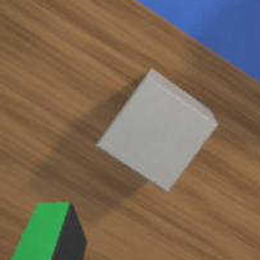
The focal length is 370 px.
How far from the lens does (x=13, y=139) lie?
24.7 cm

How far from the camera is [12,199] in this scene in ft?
0.841

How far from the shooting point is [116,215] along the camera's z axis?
0.251m

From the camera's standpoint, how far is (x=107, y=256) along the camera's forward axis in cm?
25.9
